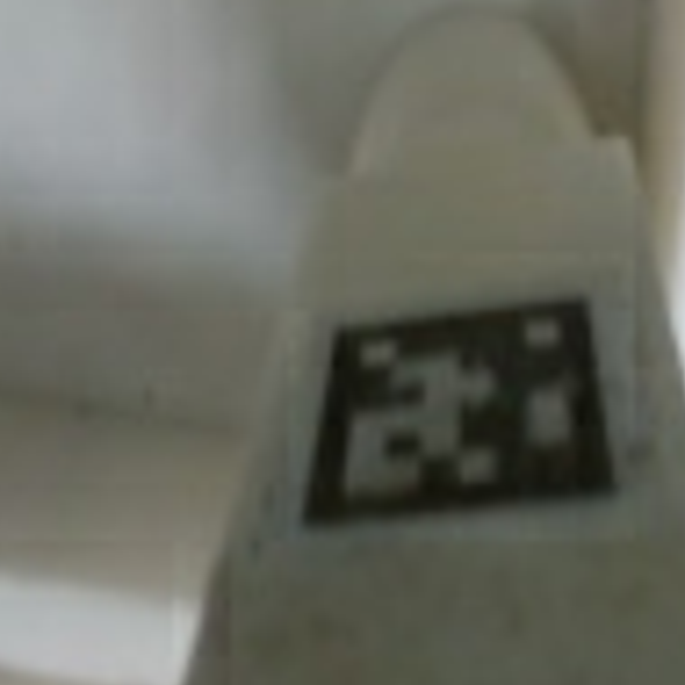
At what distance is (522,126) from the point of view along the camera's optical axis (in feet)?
0.398

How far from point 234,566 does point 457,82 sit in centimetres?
6.4

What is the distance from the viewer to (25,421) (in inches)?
5.84

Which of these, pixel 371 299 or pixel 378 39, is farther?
pixel 378 39

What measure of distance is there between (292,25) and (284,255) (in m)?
0.017

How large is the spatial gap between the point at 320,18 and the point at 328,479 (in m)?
0.068

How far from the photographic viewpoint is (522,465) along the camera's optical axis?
0.075 meters

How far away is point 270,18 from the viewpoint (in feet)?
0.457

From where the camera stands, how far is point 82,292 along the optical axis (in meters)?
0.149

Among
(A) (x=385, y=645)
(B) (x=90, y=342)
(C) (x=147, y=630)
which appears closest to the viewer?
(A) (x=385, y=645)

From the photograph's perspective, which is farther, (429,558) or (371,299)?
(371,299)

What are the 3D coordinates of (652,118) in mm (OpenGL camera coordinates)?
(36, 15, -130)

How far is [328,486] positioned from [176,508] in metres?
0.067

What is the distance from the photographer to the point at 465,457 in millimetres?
77

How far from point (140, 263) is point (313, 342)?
0.204 ft

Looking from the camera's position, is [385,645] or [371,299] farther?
[371,299]

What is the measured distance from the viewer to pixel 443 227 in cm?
10.1

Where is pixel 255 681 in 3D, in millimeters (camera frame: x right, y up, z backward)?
(-5, -11, -64)

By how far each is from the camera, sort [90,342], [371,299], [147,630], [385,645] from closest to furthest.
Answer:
[385,645], [371,299], [147,630], [90,342]

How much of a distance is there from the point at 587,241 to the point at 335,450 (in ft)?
0.093

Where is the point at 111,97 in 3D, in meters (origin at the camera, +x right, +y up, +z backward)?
(-0.029, 0.017, -0.143)

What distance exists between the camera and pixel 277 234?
145 mm

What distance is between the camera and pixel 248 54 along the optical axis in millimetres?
141
